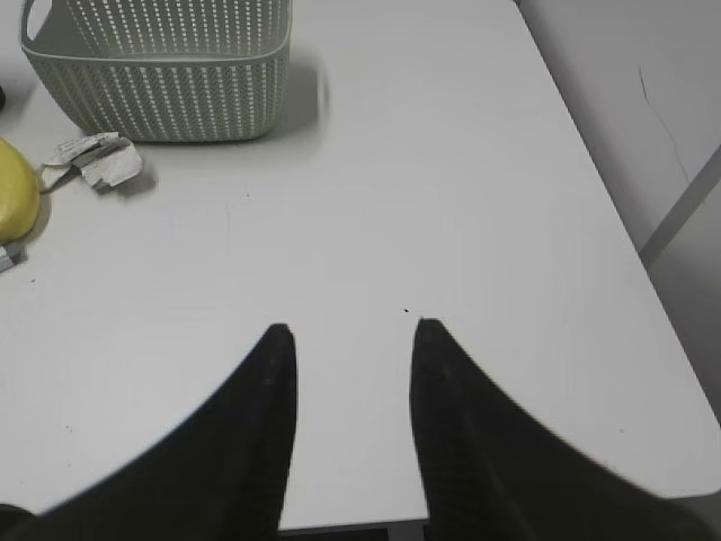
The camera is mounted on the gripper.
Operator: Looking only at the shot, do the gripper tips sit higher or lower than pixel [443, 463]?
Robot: higher
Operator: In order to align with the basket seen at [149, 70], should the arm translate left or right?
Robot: left
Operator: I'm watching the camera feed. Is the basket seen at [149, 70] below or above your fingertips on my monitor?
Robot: above
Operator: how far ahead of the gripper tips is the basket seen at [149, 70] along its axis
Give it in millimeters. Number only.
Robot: 342
